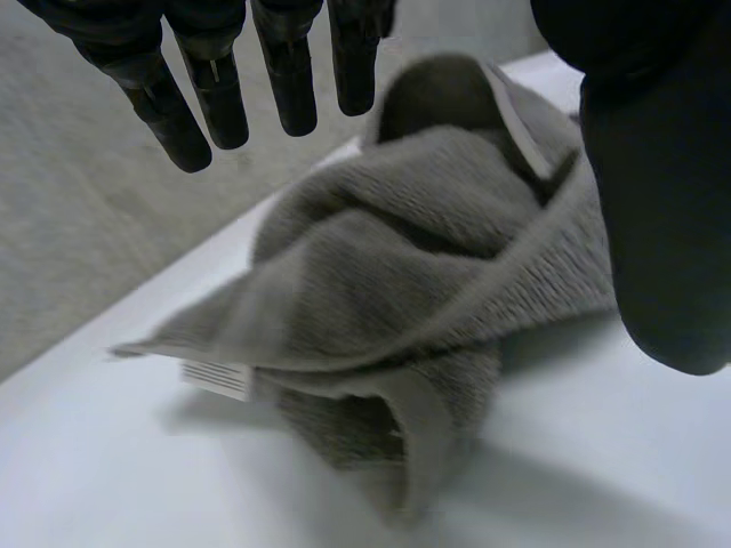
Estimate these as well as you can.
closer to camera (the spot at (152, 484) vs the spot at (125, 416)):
The spot at (152, 484)
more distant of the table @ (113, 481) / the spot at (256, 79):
The spot at (256, 79)
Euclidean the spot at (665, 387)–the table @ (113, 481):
0.353 m
